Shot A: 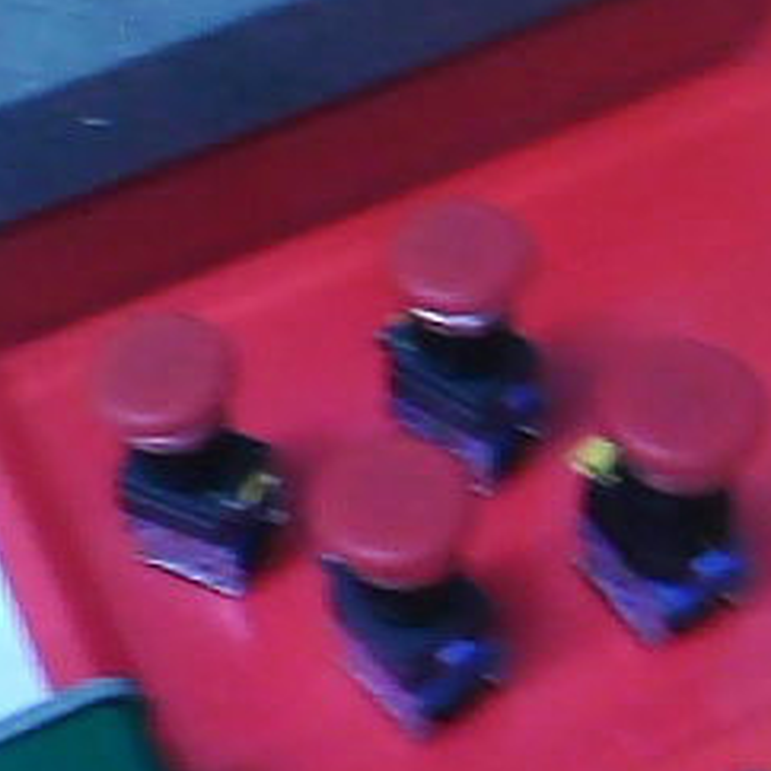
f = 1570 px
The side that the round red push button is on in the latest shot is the right.
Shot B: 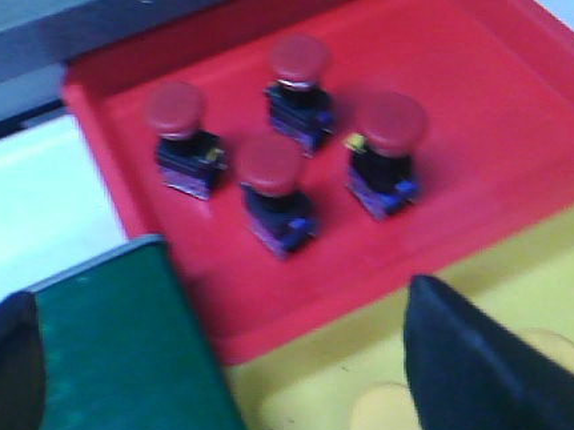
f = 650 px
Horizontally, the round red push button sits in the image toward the right.
